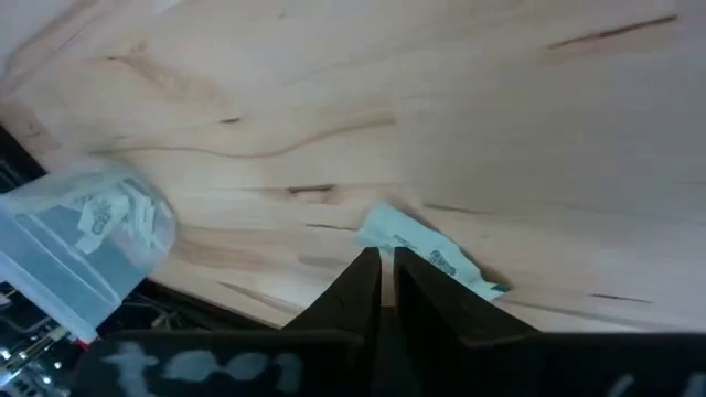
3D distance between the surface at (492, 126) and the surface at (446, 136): 0.5 inches
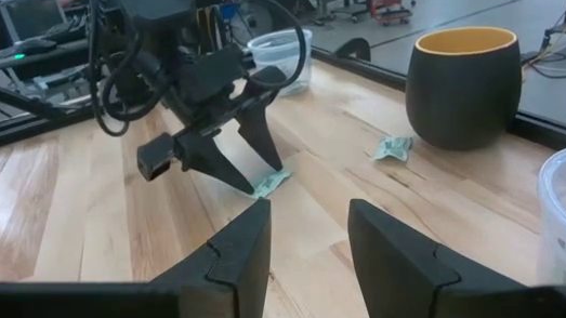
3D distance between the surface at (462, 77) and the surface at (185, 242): 11.4 inches
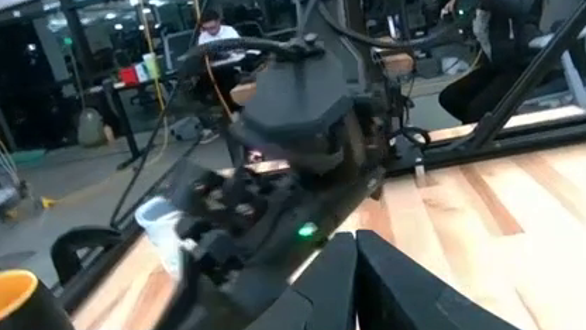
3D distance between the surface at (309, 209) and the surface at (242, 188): 1.9 inches
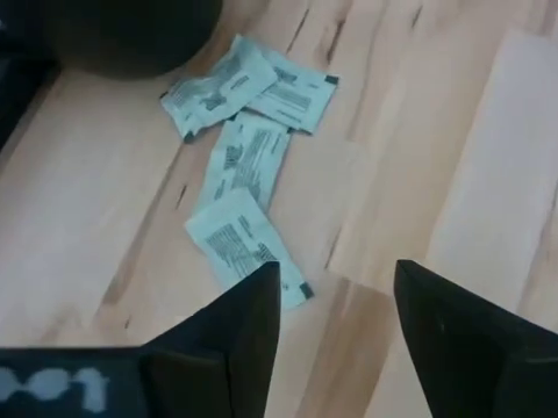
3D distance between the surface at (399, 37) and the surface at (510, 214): 4.1 inches
